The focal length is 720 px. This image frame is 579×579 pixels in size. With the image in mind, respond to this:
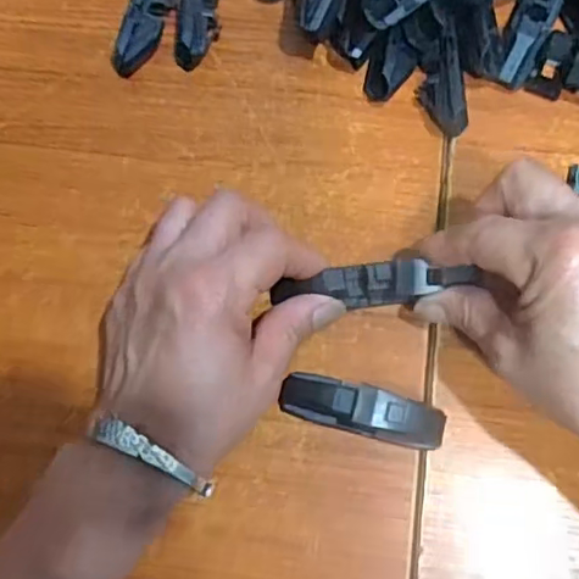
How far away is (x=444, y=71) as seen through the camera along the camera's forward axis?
14.86 inches

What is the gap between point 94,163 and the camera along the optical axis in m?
0.397

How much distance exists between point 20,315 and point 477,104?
266 mm

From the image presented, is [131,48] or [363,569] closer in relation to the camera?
[363,569]

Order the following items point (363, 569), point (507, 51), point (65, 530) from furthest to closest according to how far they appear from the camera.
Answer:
point (507, 51)
point (363, 569)
point (65, 530)

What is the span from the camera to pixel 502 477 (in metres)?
0.327

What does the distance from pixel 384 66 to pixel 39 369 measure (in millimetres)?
234

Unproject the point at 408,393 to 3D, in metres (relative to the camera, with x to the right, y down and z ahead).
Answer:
(0.058, 0.050, 0.344)

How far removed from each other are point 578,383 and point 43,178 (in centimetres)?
29.0

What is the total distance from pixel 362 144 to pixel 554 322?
16.3 cm

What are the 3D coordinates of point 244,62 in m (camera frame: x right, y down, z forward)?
(-0.026, -0.129, 0.407)

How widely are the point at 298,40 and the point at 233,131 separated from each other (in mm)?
65

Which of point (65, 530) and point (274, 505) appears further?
point (274, 505)

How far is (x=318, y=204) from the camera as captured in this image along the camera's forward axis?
0.376m

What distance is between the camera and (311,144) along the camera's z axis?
0.389 metres

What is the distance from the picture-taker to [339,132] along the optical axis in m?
0.390

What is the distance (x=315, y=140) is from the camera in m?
0.390

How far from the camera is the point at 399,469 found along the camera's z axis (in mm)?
333

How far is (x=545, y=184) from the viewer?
29.5 cm

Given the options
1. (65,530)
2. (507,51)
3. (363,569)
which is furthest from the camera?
(507,51)

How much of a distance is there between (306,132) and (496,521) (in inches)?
8.66

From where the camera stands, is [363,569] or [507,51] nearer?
[363,569]

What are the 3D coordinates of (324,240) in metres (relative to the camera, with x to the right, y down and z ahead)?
(0.018, -0.025, 0.368)
